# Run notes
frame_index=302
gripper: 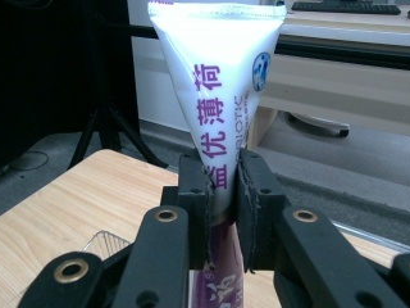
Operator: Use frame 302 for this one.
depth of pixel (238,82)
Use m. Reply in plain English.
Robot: The picture puts pixel (238,82) at a depth of 0.081 metres.
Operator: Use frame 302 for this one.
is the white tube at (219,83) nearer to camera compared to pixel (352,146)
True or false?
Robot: true
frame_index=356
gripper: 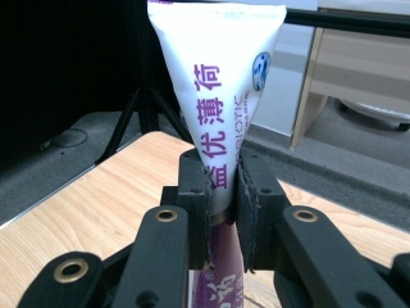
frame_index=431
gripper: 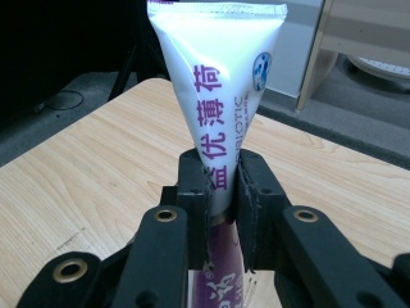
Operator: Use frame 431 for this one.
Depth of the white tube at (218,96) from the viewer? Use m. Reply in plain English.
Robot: The z-distance from the camera to the white tube at (218,96) is 0.080 metres.
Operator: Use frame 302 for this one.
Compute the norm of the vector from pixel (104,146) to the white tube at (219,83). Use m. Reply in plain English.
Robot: Going straight from pixel (104,146) to the white tube at (219,83) covers 1.597 metres.
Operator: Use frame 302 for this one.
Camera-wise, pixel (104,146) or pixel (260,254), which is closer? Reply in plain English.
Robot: When pixel (104,146) and pixel (260,254) are compared by distance to the camera, the closer is pixel (260,254).
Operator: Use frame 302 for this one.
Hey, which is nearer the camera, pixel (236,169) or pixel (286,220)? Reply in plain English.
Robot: Checking pixel (236,169) against pixel (286,220), the one with less depth is pixel (286,220).
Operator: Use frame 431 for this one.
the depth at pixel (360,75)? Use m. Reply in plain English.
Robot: The camera is separated from pixel (360,75) by 1.668 metres.
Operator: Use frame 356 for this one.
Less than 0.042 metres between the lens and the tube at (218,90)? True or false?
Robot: false
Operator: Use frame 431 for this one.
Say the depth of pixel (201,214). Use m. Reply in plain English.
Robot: As far as I can tell, pixel (201,214) is 0.077 metres from the camera.
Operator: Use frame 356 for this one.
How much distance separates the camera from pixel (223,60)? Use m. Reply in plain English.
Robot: The camera is separated from pixel (223,60) by 0.077 metres.
